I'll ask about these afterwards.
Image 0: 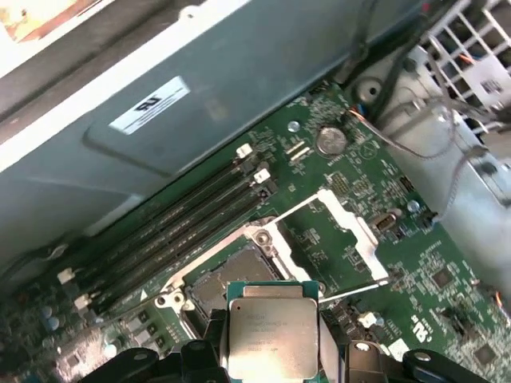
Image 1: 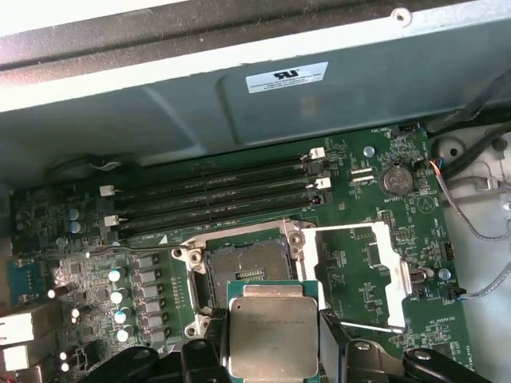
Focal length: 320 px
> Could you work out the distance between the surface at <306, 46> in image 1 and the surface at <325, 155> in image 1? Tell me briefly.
Roughly 15.3 centimetres.
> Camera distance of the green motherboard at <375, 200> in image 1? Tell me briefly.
About 22.4 centimetres.
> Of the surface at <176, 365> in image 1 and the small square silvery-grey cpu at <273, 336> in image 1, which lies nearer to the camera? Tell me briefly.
the surface at <176, 365> in image 1
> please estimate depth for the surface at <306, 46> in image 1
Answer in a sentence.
Its depth is about 7.7 centimetres.
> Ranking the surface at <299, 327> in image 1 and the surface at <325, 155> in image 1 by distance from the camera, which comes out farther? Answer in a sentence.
The surface at <325, 155> in image 1 is the farther one.
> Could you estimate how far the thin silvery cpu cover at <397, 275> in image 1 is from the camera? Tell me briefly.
Estimated at 16.9 centimetres.
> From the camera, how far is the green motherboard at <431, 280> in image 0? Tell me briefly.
21.8 centimetres, roughly.
